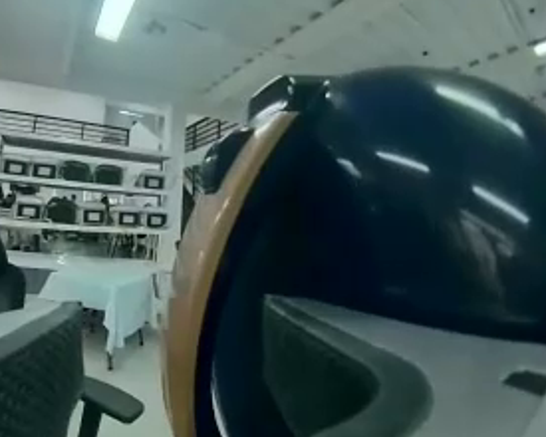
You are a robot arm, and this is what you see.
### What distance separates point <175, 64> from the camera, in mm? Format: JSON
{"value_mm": 2926}

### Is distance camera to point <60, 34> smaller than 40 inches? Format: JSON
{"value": false}

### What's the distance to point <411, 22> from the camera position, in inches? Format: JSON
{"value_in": 94.4}

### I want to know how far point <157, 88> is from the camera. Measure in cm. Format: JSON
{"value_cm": 335.6}

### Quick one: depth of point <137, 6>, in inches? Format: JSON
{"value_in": 73.5}

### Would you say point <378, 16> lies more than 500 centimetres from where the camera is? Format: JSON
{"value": false}

